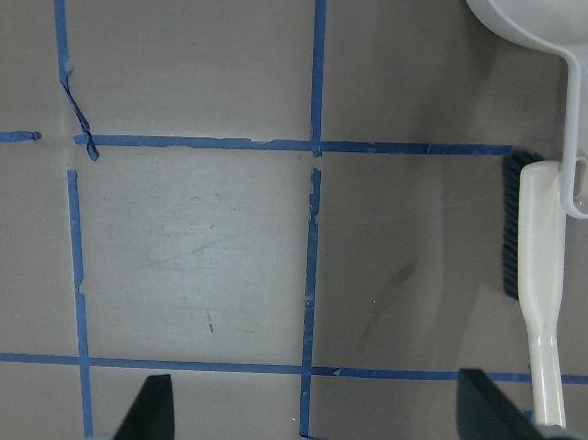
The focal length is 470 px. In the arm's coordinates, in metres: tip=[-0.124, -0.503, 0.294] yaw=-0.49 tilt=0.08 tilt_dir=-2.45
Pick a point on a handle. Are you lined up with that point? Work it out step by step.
Handle: at (542, 217)
Spot straight below the gripper: (299, 216)
Offset right in the picture: about 0.208 m
Offset up in the picture: about 0.005 m
Picture right, in the arm's axes = (cos(yaw), sin(yaw)) = (cos(-0.49), sin(-0.49)) = (0.882, -0.471)
Picture up, in the arm's axes = (-sin(yaw), cos(yaw)) = (0.471, 0.882)
Move = offset right * picture right + offset up * picture up = 0.208 * (0.882, -0.471) + 0.005 * (0.471, 0.882) = (0.186, -0.094) m
New position = tip + move = (-0.124, -0.503) + (0.186, -0.094) = (0.062, -0.597) m
Distance to move = sqrt(0.186^2 + (-0.094)^2) = 0.208 m
Lined up (within 0.02 m)? 0.208 >= 0.02, so no
